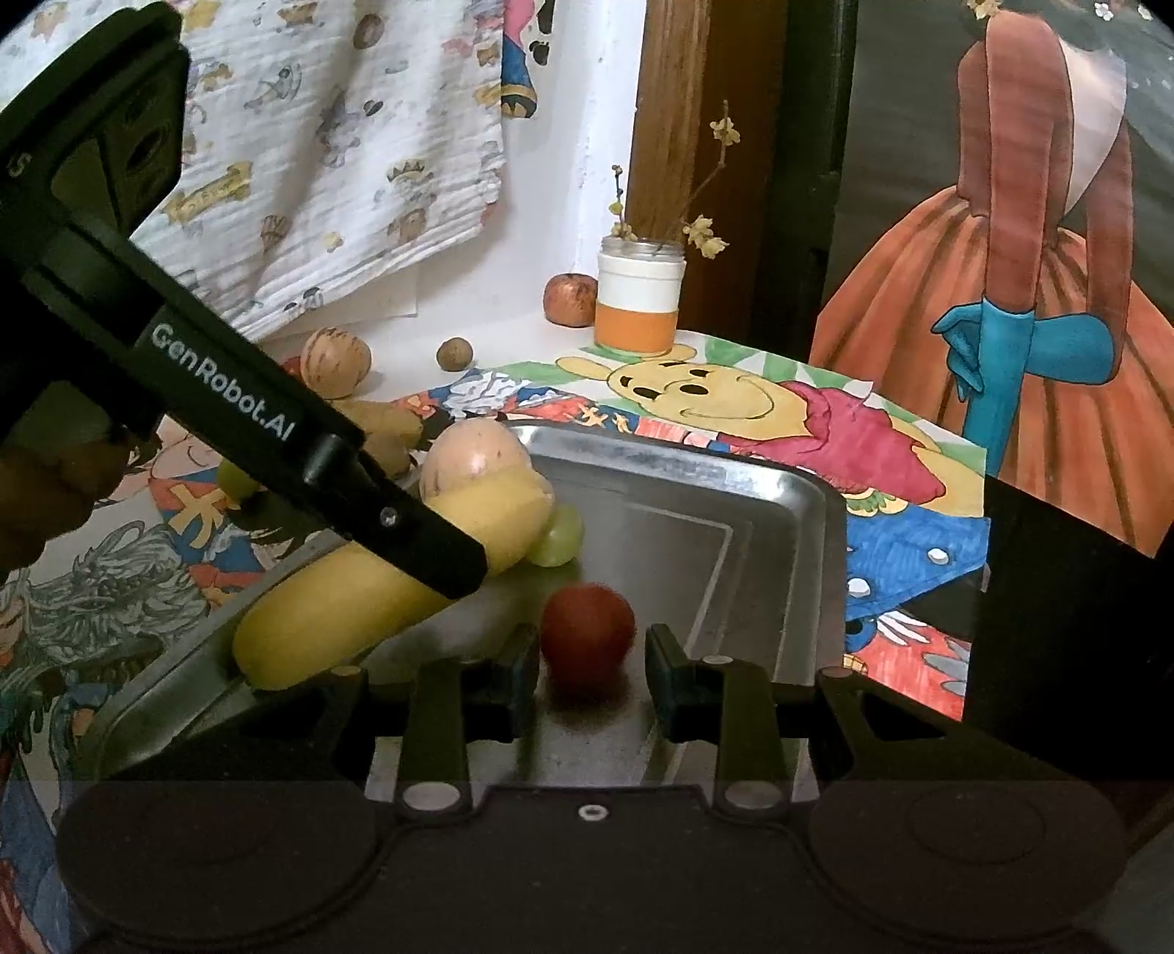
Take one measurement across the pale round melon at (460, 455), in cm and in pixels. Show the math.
True size ~ 4.6 cm
Opposite edges: (419, 469), (516, 437)
Size in the image = sqrt((516 - 419)**2 + (469 - 437)**2) = 102 px
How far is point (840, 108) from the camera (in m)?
0.52
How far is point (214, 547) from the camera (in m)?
0.21
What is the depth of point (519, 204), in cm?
52.7
